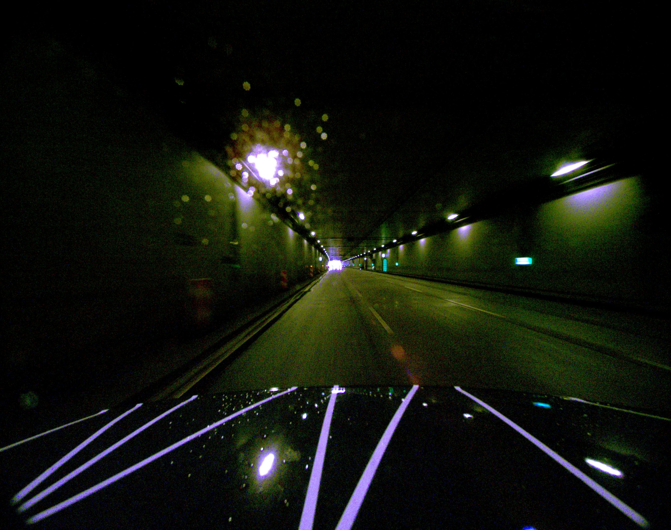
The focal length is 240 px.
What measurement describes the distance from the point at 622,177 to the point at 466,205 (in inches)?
304

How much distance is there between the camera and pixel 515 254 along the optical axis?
12238mm

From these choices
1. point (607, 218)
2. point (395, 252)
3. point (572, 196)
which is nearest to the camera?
point (607, 218)

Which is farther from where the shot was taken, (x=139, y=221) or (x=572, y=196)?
(x=572, y=196)

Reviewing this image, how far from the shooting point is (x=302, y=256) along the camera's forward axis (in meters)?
22.0

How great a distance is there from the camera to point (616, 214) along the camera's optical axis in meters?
7.78

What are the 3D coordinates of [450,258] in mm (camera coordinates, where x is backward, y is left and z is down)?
(-19437, -9390, -715)

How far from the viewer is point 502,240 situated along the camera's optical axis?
520 inches

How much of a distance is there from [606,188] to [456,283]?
8.02 m

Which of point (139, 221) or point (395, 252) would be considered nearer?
point (139, 221)

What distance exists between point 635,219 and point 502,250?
19.7 feet

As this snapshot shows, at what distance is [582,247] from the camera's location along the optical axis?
29.2 ft

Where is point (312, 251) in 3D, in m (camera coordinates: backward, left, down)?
(-31.12, 3.26, -2.09)

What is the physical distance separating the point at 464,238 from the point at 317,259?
2623 centimetres

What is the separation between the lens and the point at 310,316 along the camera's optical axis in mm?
7812

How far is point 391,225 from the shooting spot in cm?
2235

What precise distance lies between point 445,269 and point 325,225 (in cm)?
1104

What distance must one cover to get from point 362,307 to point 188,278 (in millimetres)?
5695

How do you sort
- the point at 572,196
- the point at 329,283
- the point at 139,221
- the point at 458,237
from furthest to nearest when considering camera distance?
the point at 329,283, the point at 458,237, the point at 572,196, the point at 139,221

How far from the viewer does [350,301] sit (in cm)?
1034

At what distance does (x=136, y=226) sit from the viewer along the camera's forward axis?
152 inches

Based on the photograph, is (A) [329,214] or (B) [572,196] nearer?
(B) [572,196]

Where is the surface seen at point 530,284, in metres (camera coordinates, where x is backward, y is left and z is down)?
(-11.37, -9.35, 0.82)
